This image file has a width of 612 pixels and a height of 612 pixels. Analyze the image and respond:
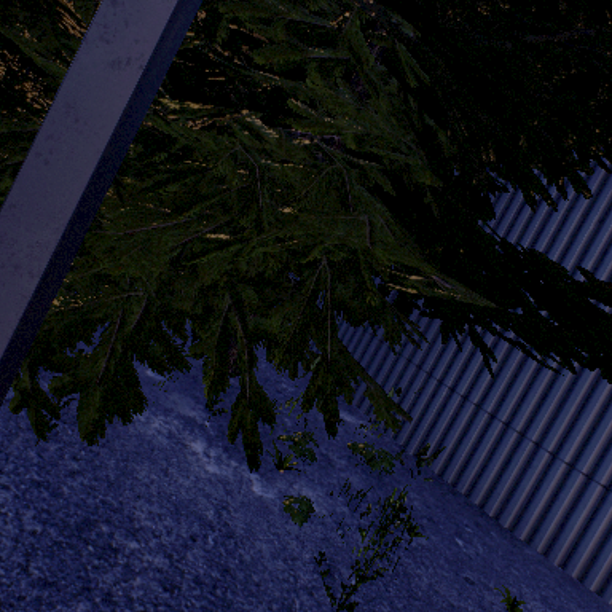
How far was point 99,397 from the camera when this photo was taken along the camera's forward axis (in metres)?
2.98

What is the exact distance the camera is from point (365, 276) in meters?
3.87

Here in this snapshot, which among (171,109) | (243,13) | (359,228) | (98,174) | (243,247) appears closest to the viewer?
(98,174)

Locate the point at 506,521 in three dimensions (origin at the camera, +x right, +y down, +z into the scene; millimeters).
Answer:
(2235, 2381, 5903)

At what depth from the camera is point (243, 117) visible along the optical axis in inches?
180

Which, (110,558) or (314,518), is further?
(314,518)

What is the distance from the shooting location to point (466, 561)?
4617 mm

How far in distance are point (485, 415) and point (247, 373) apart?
3.42 m

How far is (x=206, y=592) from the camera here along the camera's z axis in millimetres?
2780

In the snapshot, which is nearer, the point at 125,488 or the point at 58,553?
the point at 58,553

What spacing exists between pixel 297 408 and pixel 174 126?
3641 mm

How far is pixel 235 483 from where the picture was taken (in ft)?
12.8

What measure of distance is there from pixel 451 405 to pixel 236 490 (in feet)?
11.5

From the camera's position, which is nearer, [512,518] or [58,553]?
[58,553]

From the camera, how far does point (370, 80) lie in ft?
13.6

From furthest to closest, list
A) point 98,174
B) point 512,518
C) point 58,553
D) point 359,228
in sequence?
point 512,518 → point 359,228 → point 58,553 → point 98,174

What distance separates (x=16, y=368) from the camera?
62.6 inches

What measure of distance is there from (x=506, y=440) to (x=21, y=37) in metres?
6.29

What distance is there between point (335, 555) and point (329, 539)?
0.52 feet

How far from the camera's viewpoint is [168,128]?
336 cm

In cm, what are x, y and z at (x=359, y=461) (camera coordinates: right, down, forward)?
(56, 161, 554)

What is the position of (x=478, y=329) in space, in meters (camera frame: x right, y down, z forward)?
(2.17, 0.26, 6.43)

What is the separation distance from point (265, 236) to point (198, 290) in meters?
1.07
